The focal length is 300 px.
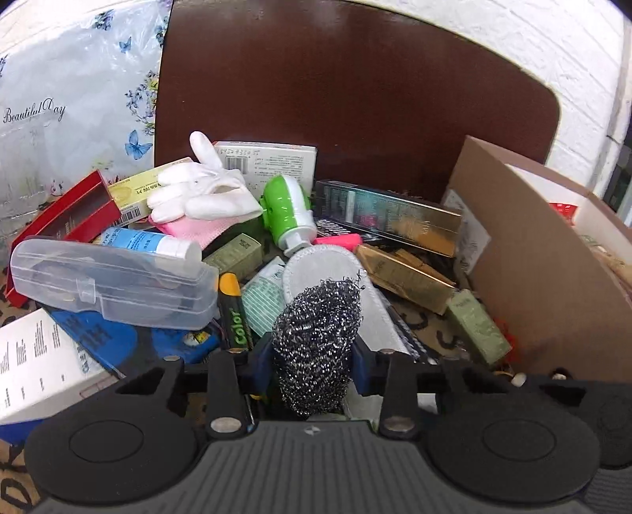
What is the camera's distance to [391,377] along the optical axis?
0.083m

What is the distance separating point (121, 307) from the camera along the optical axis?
0.136m

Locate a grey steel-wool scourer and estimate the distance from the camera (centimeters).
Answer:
(316,348), 11.7 centimeters

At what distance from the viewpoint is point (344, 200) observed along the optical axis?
0.270 m

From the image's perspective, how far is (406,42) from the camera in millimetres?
219

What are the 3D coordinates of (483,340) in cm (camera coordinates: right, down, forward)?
(11.9, 5.0, 17.4)

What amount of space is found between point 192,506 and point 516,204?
0.244m

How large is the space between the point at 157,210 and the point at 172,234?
2.9cm

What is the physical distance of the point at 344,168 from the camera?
311mm

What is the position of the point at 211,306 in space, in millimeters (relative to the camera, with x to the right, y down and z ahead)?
(-57, 22, 162)

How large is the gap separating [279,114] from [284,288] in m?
0.193

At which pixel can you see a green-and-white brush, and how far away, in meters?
(288, 210), 0.226 meters

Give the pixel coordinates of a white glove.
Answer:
(197, 190)

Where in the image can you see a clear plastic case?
(110, 285)

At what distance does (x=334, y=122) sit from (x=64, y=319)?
0.955 ft

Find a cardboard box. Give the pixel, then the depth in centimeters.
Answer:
[533, 277], 16.4 centimeters

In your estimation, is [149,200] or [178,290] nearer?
[178,290]

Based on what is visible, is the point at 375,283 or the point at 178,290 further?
the point at 375,283

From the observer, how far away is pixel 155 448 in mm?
48

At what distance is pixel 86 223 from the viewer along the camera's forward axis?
177 mm

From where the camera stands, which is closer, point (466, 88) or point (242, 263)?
point (242, 263)

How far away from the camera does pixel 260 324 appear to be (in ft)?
0.571
